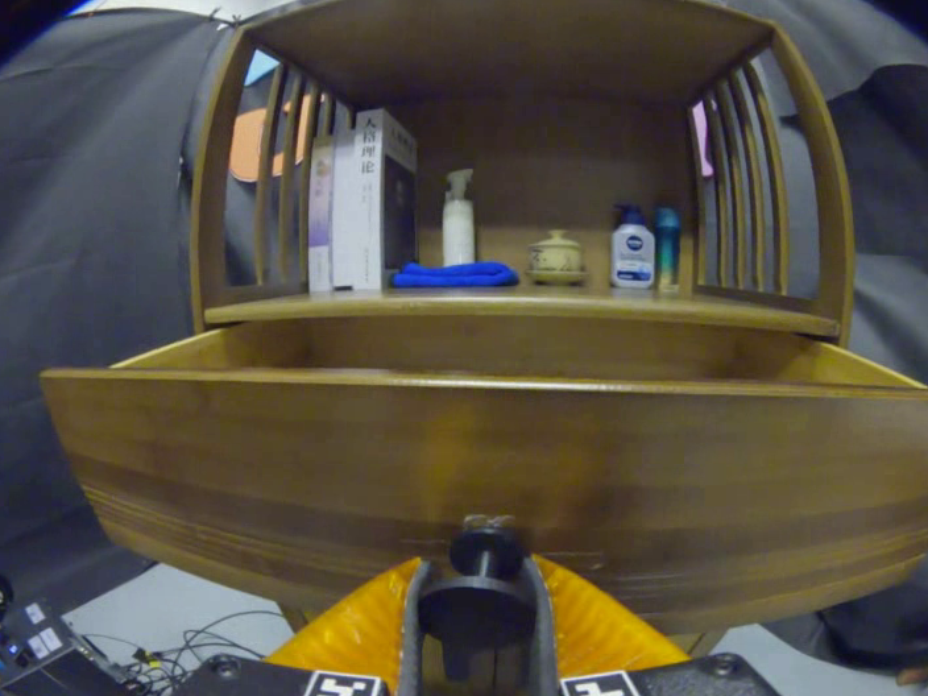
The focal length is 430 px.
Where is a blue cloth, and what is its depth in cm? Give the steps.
Location: (481, 273)
Edges: (394, 275), (516, 275)
Span in pixels = 516 - 394 = 122 px
Physical span ≈ 14.3 cm
Depth = focal length × physical span / span in pixels = 430 × 14.3 / 122 = 50.4 cm
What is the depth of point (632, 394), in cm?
12.1
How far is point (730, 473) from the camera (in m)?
0.127
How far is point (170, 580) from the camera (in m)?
0.874
